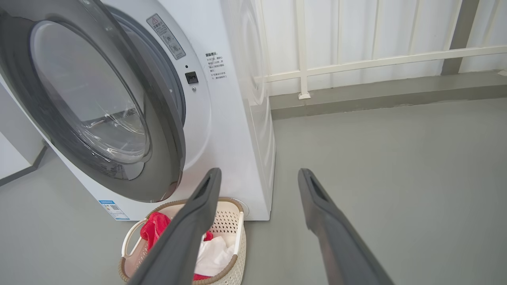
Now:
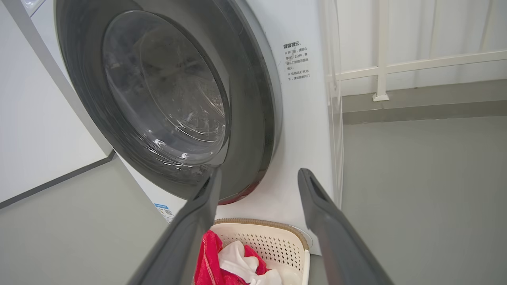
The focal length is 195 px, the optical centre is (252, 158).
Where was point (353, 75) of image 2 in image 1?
[282, 76]
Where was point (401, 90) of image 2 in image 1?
[320, 90]
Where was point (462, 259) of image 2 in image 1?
[355, 208]
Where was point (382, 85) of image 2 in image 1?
[304, 86]
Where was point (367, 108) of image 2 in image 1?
[293, 105]
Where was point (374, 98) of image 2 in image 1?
[300, 96]
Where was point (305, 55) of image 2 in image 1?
[222, 62]
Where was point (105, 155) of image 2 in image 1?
[29, 164]
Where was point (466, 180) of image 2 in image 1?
[361, 155]
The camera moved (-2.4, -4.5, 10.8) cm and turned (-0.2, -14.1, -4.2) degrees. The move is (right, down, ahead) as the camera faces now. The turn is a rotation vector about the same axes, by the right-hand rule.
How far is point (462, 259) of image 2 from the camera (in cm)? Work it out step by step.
Match in image 1: (355, 208)
Lens distortion: too large to triangulate
Depth ≈ 42.8 cm
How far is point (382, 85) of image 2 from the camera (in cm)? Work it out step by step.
Match in image 1: (304, 86)
Lens distortion: small
Without the rotation = (304, 86) rotated by (0.2, 14.1, 4.2) degrees = (366, 84)
Disparity in x = 366 − 382 = -16 px
Pixels from centre = 366 − 252 = 114 px
Depth = (focal length × move right − pixels from centre × move ahead) ÷ disparity = (195 × (-2.4) − 114 × 10.8) ÷ (-16) = (-468 − 1231.2) ÷ (-16) = -1699.2 ÷ (-16) = 106.2 cm
